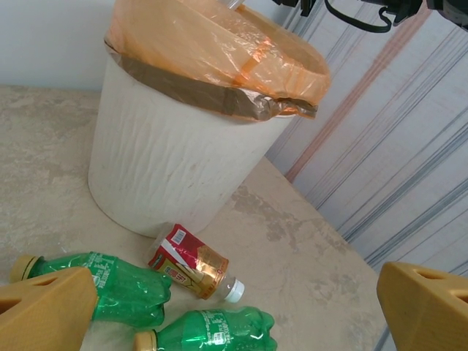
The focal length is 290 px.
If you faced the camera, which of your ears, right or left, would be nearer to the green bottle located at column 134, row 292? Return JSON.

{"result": "right"}

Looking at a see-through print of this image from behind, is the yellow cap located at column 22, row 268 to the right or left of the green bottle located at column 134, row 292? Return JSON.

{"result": "right"}

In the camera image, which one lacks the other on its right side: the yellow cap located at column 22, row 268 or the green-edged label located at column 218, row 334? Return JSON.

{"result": "the green-edged label"}

